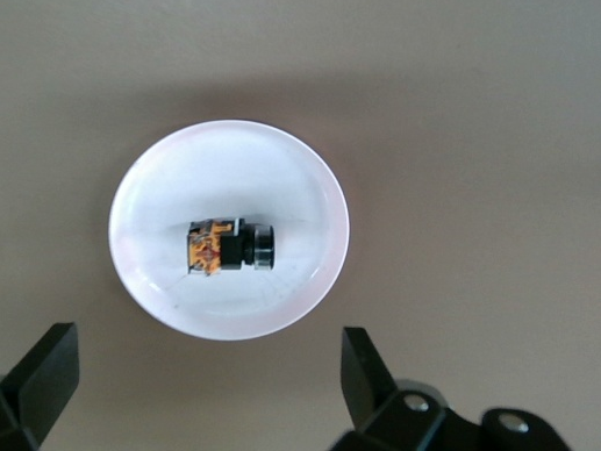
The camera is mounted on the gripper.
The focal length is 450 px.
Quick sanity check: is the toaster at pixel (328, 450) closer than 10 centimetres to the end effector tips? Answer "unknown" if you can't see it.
unknown
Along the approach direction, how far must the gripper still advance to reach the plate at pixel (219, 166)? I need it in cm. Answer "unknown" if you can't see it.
In the gripper's forward direction, the gap from the tips to the plate at pixel (219, 166) measures 19.0 centimetres.
